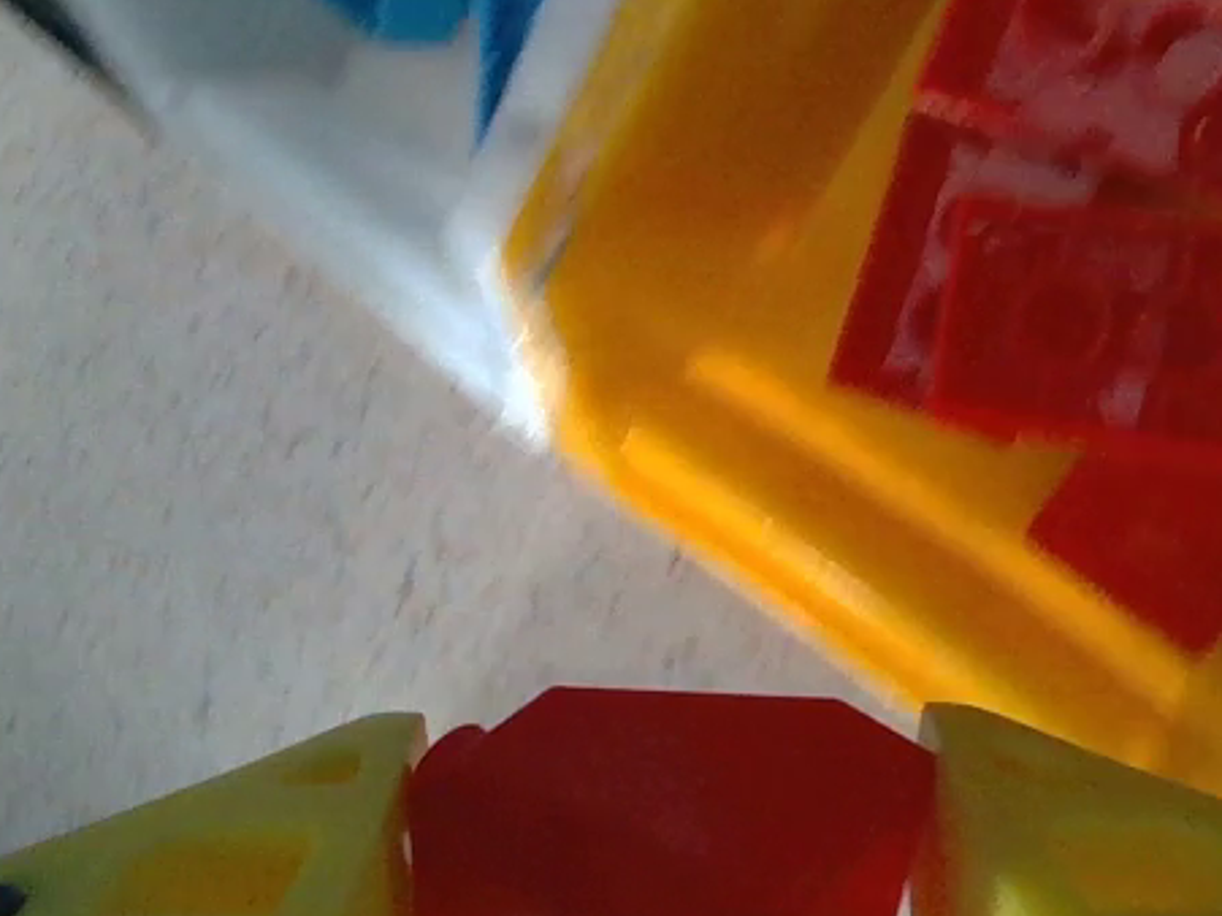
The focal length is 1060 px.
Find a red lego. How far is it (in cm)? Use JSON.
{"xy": [1125, 331], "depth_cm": 14.2}
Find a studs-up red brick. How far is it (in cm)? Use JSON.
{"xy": [1144, 39], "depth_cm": 13.9}
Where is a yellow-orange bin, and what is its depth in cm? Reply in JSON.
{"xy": [686, 245], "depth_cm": 16.7}
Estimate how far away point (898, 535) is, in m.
0.173
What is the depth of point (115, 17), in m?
0.203
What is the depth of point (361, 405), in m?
0.262
